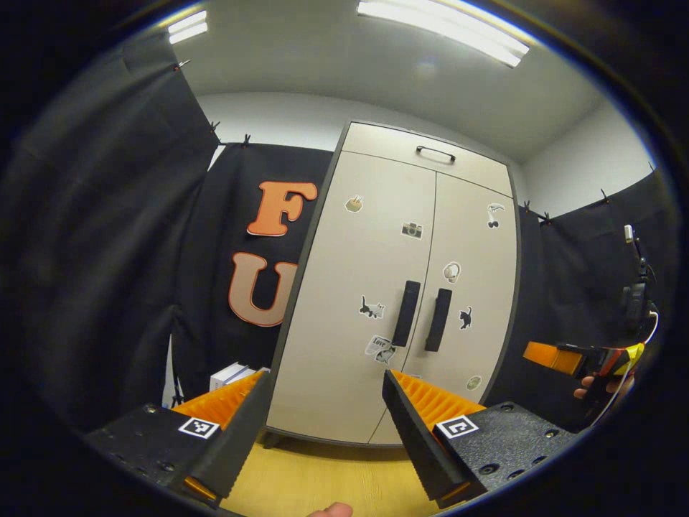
[INFO] distance between point (200, 192) and point (469, 196) (inches): 42
[INFO] distance between point (177, 311) and point (308, 257) (inches): 30
[INFO] distance between point (395, 170) and point (455, 360) (inches): 21
[INFO] point (298, 100) z-depth (inches): 64
